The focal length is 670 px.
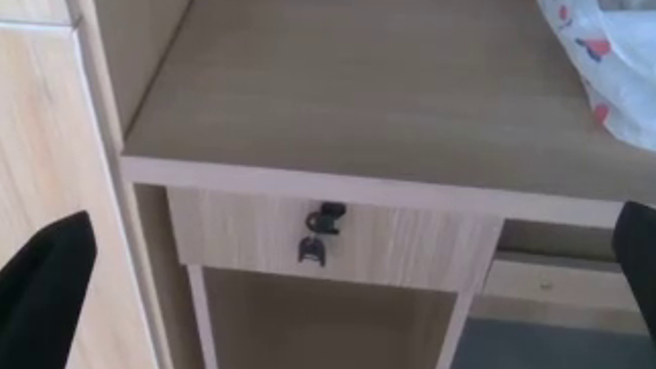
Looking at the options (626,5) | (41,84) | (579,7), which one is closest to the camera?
(41,84)

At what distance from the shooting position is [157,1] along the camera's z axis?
1.945 feet

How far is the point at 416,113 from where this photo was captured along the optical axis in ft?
1.917

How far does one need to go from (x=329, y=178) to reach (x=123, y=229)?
0.623 feet

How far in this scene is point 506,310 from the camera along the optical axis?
3.938 ft

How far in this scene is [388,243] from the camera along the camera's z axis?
580mm

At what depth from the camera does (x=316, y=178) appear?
523mm

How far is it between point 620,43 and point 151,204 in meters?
0.397

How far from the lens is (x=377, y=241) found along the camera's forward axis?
57.9 centimetres

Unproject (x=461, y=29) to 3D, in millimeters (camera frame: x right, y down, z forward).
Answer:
(128, -147, 680)

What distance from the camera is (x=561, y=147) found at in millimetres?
562

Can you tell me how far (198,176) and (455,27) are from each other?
308 millimetres

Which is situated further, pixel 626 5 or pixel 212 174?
pixel 626 5

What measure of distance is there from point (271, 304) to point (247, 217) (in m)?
0.524

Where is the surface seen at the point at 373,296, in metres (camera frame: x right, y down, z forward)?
(0.074, 0.185, 1.094)

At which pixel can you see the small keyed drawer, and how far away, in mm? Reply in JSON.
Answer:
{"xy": [320, 237], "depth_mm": 571}

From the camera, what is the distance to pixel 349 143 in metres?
0.550

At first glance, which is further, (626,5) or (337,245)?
(626,5)
